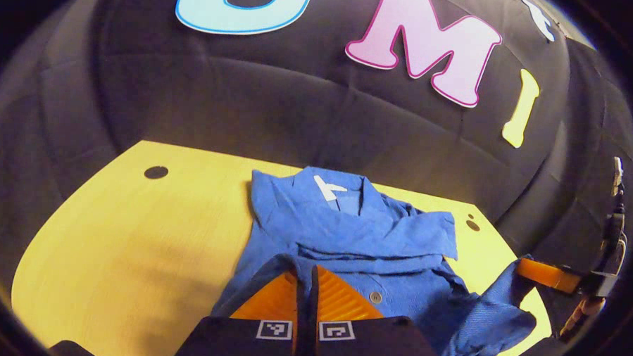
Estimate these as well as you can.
the blue ribbed garment seen at <363, 234> camera distance = 13.5 inches.
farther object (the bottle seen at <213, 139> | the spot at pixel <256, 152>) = No bottle in view.
distance camera to the spot at pixel <431, 110> = 19.3 inches.
